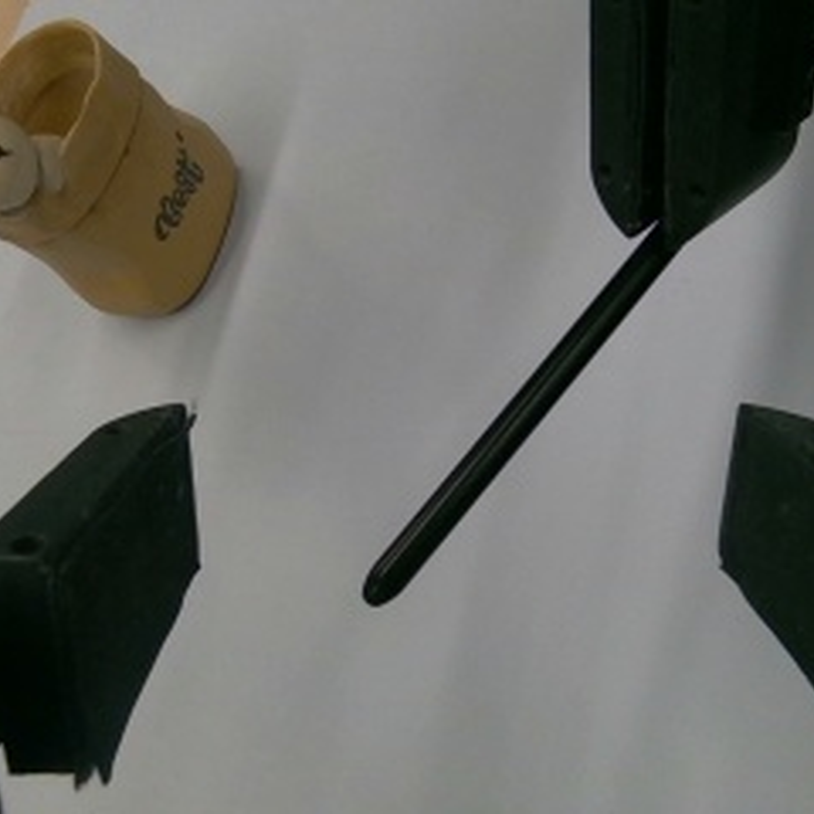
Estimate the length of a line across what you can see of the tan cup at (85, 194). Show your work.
True size ≈ 7.1 cm
Opposite edges: (42, 256), (158, 93)
Apparent size = √((158 - 42)² + (256 - 93)²) = 200 px
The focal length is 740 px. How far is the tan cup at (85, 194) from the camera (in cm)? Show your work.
Distance = focal length × true size / apparent size = 740 × 7.1 / 200 = 26.3 cm
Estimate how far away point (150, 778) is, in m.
0.244
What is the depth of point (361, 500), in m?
0.237
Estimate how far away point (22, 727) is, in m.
0.070
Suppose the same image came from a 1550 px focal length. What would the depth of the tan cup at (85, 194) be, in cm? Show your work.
Distance = focal length × true size / apparent size = 1550 × 7.1 / 200 = 55.0 cm
